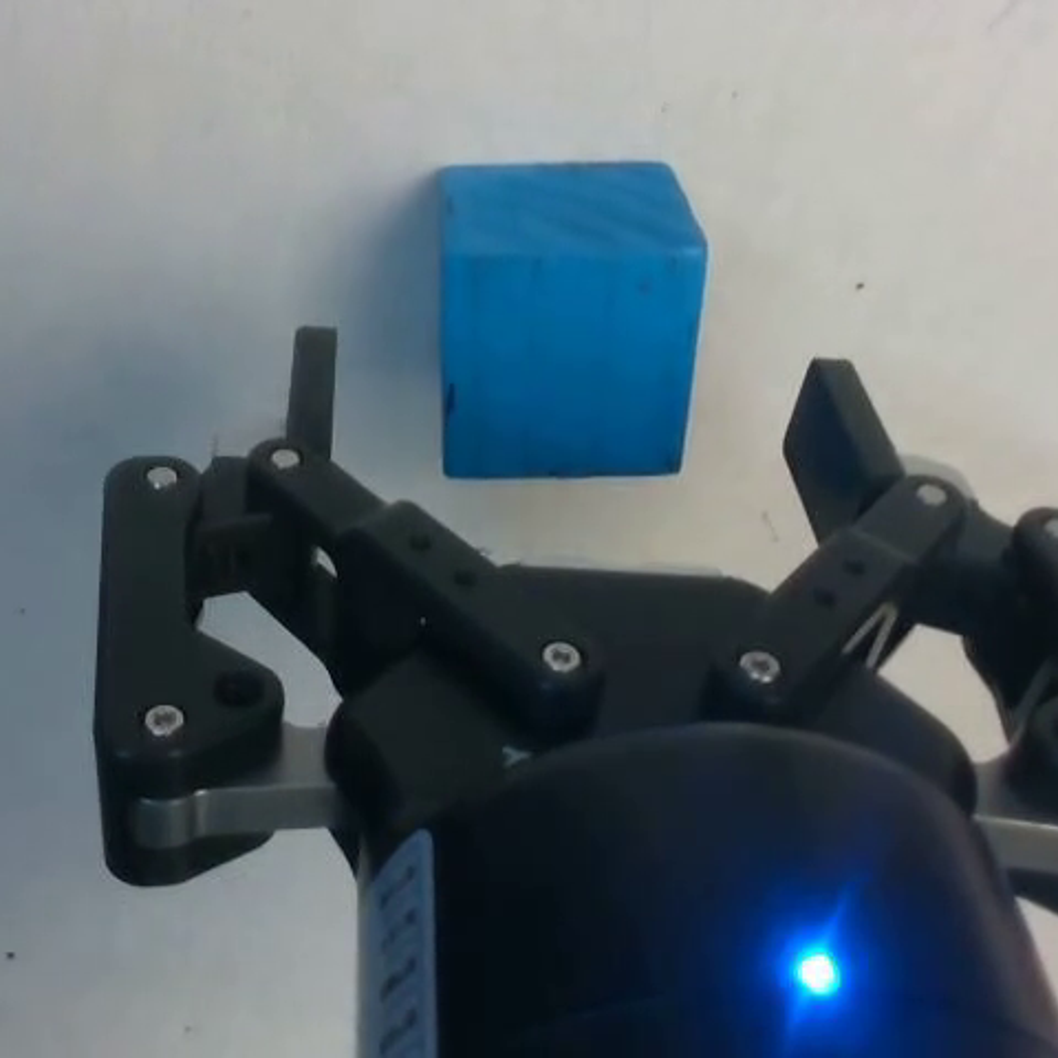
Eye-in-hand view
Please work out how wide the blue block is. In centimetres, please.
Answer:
4.9 cm
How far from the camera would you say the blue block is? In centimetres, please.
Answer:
25.6 cm
